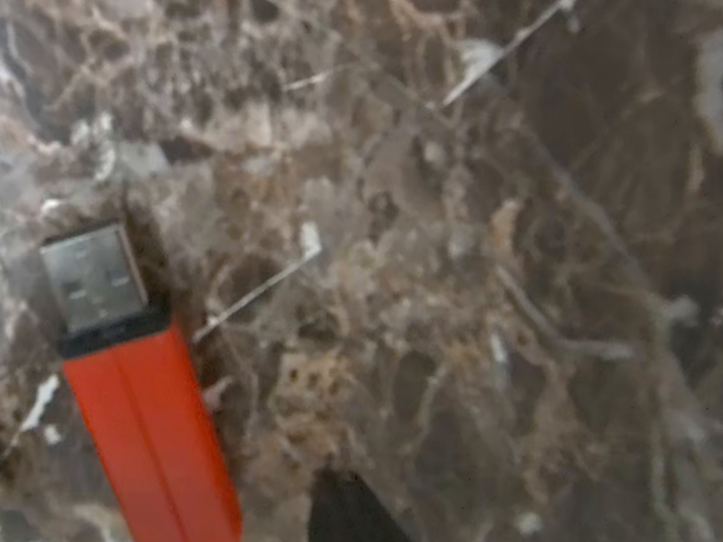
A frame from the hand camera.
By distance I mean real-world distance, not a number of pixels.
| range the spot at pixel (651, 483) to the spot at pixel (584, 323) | 31 millimetres |
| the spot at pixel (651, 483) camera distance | 126 millimetres |
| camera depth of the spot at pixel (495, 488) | 119 millimetres |
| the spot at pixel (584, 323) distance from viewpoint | 110 millimetres |
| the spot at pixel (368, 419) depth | 107 millimetres |
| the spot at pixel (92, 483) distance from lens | 100 millimetres |
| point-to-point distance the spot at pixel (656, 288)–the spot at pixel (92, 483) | 90 millimetres |
